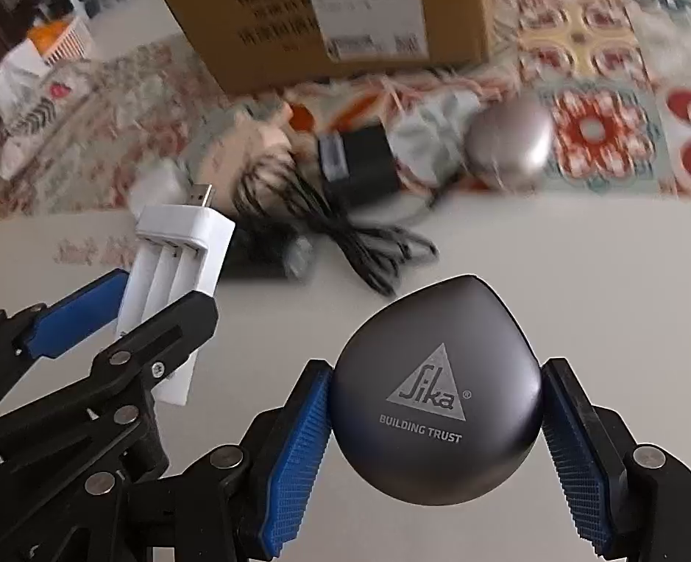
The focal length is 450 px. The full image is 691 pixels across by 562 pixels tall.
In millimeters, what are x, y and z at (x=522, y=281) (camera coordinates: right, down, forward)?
(85, 1, 208)

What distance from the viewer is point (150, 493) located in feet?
0.251

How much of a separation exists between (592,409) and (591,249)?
0.142 m

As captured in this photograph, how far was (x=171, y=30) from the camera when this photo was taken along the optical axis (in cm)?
55.1

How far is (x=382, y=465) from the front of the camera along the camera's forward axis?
10.1cm

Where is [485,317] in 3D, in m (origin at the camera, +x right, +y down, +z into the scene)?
(0.033, 0.009, 0.105)

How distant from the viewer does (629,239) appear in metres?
0.194

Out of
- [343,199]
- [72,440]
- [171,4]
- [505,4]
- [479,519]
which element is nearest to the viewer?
[72,440]

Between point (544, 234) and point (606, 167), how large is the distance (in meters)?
0.058

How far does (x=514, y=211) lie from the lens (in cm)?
22.6

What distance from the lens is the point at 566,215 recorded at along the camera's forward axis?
0.213 m

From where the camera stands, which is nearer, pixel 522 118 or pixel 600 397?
pixel 600 397

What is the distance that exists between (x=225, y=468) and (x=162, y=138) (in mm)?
390

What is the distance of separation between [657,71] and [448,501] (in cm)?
29.9

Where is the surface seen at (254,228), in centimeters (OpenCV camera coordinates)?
(-5.1, -2.8, 24.6)

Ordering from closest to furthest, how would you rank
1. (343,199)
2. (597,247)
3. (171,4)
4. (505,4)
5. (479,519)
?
(479,519) < (597,247) < (343,199) < (171,4) < (505,4)

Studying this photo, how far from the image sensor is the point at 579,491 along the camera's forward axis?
2.99 inches

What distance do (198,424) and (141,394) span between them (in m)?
0.138

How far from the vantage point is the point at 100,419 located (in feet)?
0.323

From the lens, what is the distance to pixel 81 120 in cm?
52.5

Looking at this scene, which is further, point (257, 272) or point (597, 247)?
point (257, 272)

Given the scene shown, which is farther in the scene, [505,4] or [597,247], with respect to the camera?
[505,4]

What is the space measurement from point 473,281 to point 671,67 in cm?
26.5
